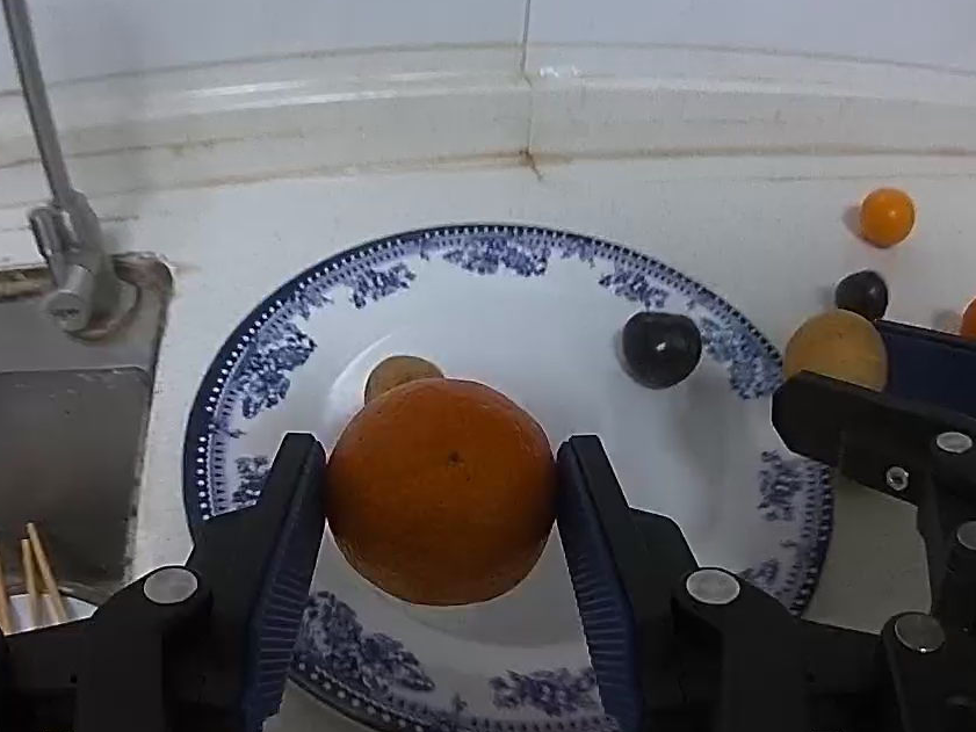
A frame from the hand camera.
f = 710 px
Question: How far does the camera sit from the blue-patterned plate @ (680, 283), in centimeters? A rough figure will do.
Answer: approx. 29 centimeters

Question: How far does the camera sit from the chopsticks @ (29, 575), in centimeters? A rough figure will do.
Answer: approx. 20 centimeters

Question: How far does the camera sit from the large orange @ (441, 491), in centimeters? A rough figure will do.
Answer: approx. 10 centimeters

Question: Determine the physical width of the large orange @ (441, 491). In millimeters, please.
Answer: approx. 37 millimeters

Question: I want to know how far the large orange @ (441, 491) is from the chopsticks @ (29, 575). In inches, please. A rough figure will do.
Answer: approx. 7 inches

